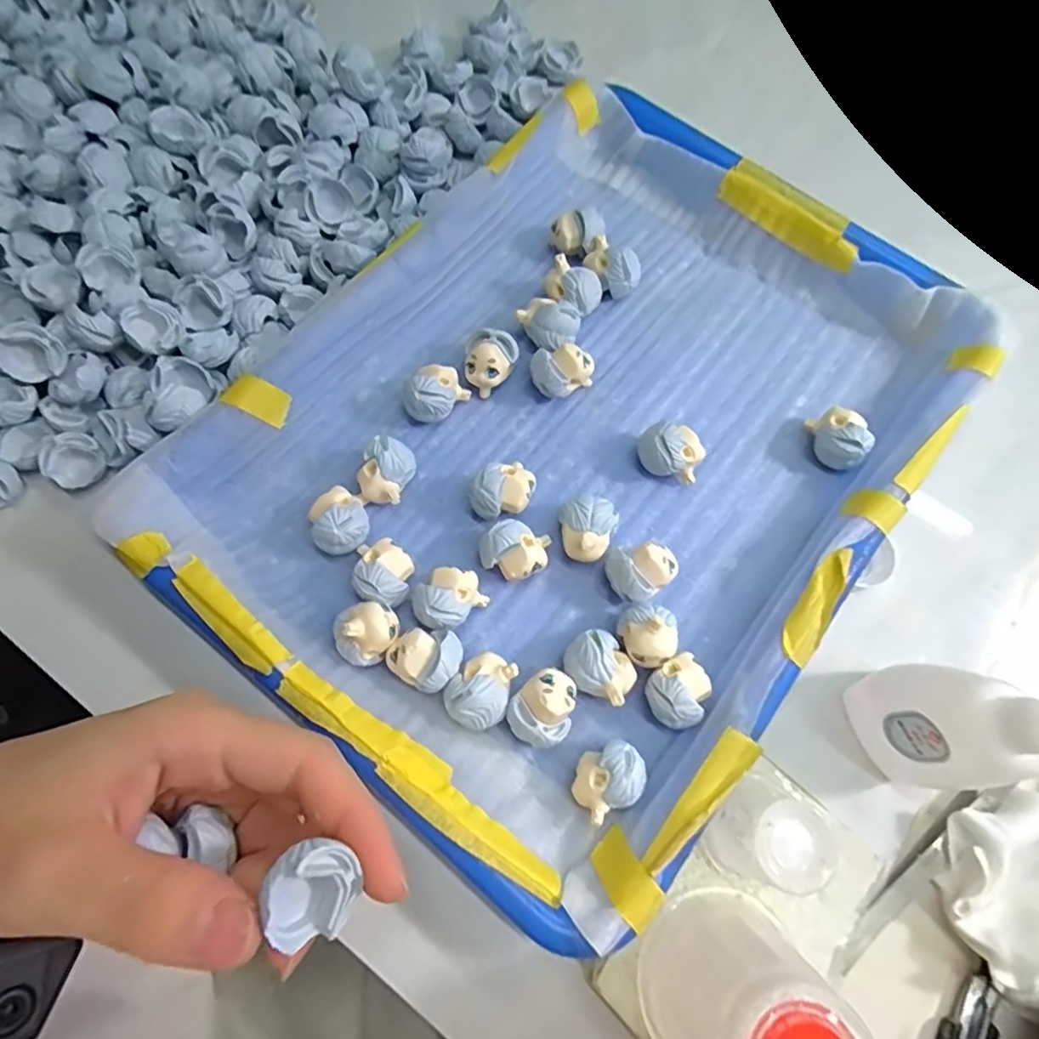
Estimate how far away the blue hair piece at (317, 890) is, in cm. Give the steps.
Edges: (298, 843), (297, 952)
True size: about 2.7 cm
Size in pixels = sqrt((298 - 297)^2 + (952 - 843)^2) = 109 px
Focal length: about 600 px
Distance = focal length * true size / size in pixels = 600 * 2.7 / 109 = 14.9 cm
